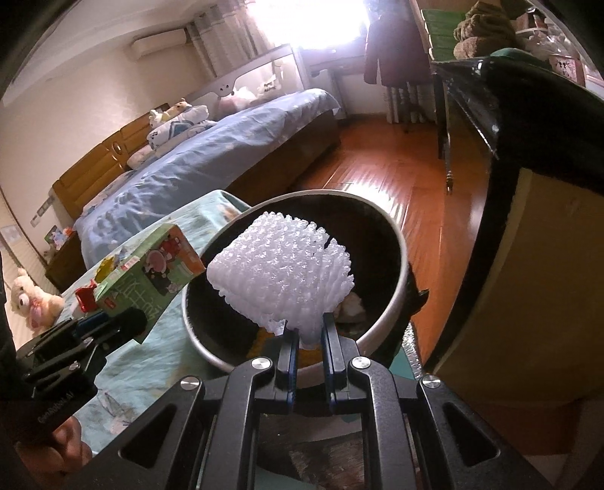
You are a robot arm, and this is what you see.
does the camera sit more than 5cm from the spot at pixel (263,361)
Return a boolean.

True

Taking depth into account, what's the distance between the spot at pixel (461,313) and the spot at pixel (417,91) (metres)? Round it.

2.25m.

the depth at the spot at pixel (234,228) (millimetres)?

253mm.

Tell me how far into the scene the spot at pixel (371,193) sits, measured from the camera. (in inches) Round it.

45in.

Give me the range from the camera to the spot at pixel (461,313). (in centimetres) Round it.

21cm.

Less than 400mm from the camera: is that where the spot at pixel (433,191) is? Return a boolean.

False

